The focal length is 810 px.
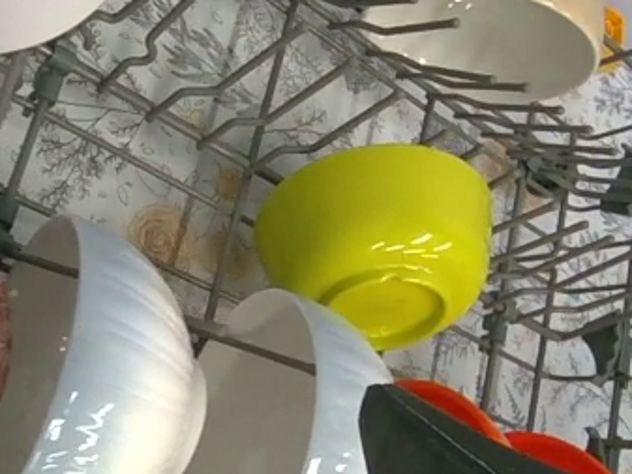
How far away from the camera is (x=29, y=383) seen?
0.741 feet

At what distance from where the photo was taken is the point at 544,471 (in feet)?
0.34

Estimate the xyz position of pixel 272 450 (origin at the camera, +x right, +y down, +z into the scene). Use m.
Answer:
(-0.016, 0.076, 0.287)

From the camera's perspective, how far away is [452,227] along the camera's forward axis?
36.4 cm

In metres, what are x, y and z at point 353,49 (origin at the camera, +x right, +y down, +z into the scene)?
(0.020, -0.114, 0.516)

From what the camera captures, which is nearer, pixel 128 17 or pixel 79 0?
pixel 79 0

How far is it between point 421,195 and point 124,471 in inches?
7.24

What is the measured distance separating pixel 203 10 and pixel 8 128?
138 mm

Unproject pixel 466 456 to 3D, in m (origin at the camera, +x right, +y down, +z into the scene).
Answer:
(0.019, 0.028, 0.108)

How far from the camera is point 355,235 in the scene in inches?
13.95

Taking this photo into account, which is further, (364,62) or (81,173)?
(364,62)

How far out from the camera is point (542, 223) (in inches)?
23.58

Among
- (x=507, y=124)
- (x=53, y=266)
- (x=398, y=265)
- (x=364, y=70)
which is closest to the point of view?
(x=53, y=266)

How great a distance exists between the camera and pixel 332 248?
357 mm

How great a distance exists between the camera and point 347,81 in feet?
1.67

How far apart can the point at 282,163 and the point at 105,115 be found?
11.2cm

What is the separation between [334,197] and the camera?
1.173ft

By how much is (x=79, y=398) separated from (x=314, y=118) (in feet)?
0.96

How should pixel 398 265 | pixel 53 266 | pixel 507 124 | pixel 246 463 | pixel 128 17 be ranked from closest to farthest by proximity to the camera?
pixel 53 266, pixel 246 463, pixel 398 265, pixel 128 17, pixel 507 124

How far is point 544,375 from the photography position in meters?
0.59

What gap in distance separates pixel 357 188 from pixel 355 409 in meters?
0.11

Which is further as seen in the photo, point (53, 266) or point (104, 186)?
point (104, 186)

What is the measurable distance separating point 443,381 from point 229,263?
6.62 inches
